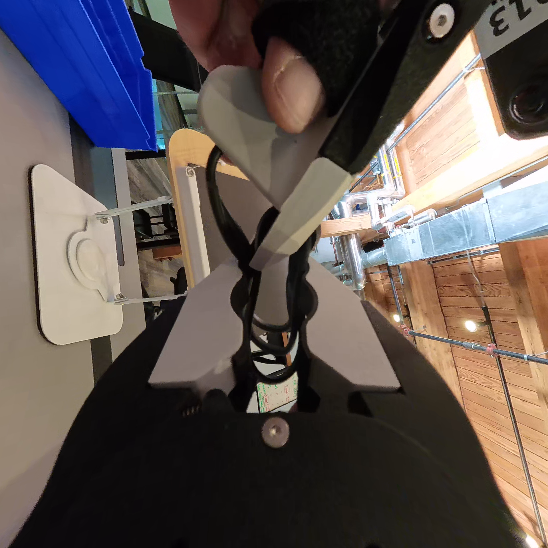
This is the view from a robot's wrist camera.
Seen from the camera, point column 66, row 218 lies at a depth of 31.4 centimetres.
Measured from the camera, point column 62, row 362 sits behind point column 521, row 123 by 16.2 centimetres.
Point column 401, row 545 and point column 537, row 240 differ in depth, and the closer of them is point column 401, row 545.
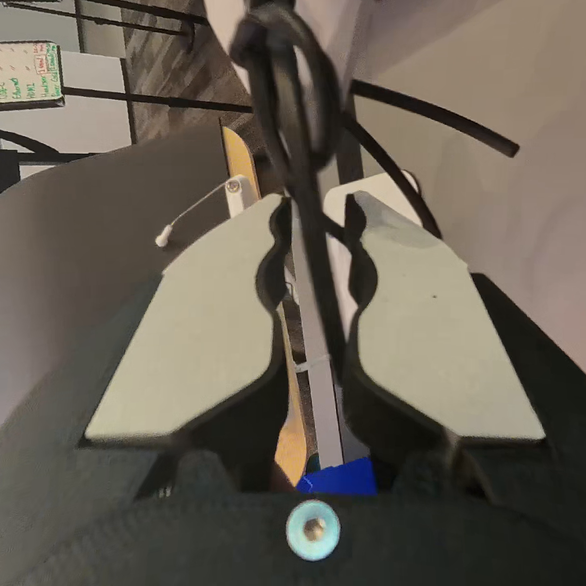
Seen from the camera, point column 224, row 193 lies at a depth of 38.3 centimetres.
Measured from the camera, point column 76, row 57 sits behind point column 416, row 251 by 401.8 centimetres.
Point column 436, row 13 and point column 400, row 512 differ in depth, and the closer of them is point column 400, row 512.
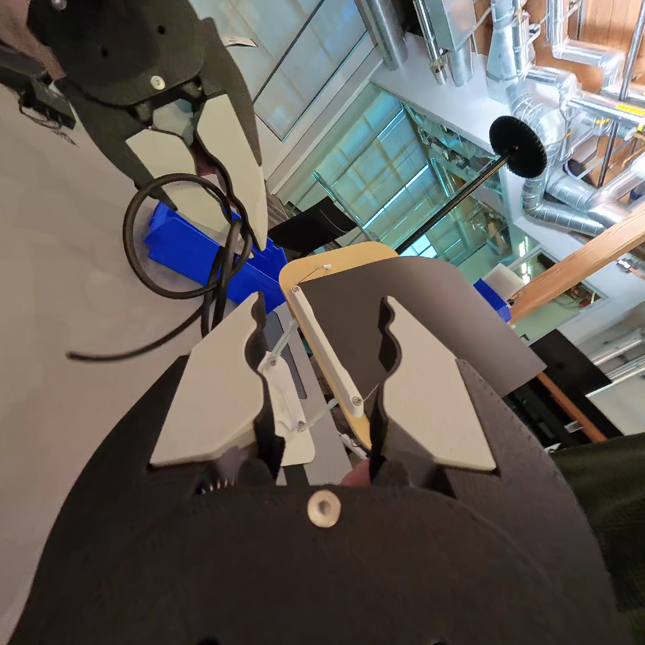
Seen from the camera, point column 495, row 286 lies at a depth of 147.7 centimetres.
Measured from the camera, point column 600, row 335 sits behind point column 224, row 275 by 315.0 centimetres.
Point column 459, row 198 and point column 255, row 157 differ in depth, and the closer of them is point column 255, row 157.
